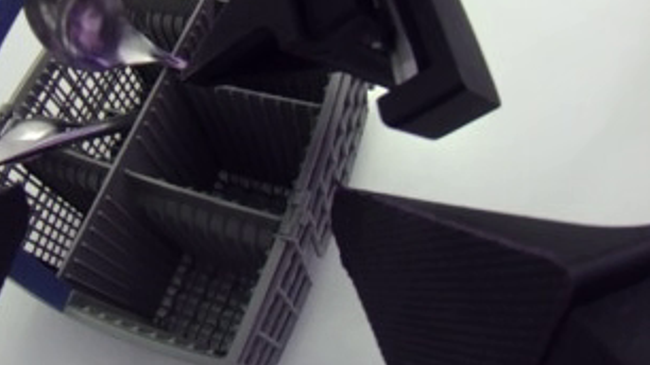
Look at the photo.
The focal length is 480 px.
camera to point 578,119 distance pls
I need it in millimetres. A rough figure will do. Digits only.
312
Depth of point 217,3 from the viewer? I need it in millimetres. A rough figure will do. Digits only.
225
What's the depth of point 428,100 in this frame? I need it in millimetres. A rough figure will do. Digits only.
93
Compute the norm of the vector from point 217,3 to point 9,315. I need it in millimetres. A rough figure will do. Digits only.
244
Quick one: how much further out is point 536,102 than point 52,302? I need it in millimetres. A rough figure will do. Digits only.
168
